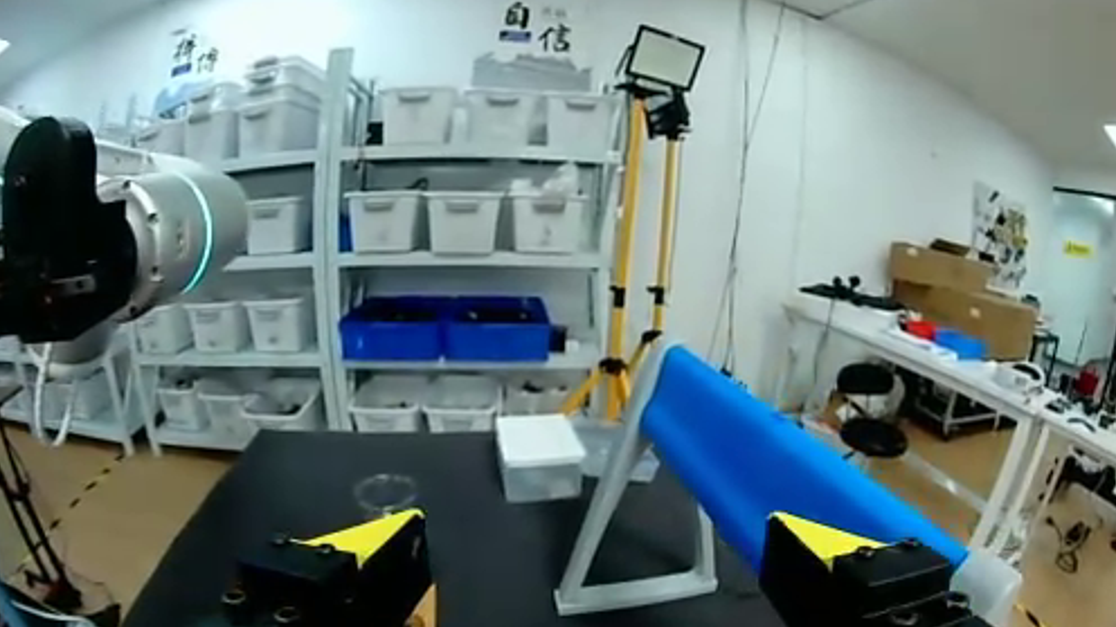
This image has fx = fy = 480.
### Can I get the width of the white box at (541, 455)?
(A) 274 millimeters
(B) 169 millimeters
(C) 65 millimeters
(D) 105 millimeters
D

### How far into the scene is the white box at (541, 455), counting from the camera?
(A) 313 millimeters
(B) 582 millimeters
B

